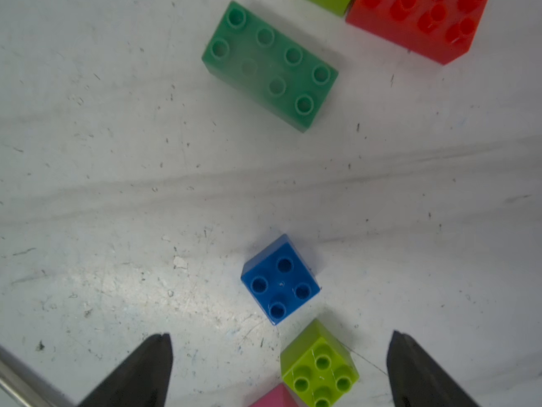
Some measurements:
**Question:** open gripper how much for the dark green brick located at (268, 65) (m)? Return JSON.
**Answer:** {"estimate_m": 0.033}

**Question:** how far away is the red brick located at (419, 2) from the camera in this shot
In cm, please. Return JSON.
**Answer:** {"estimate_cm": 14.2}

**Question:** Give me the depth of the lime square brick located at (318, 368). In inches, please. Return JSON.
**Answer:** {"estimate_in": 6.0}

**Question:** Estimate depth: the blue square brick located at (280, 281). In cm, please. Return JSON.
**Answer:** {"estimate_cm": 15.0}

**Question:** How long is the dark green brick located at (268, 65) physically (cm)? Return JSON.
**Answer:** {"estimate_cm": 6.4}

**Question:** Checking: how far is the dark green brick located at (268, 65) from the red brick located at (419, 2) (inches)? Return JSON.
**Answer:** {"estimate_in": 3.3}

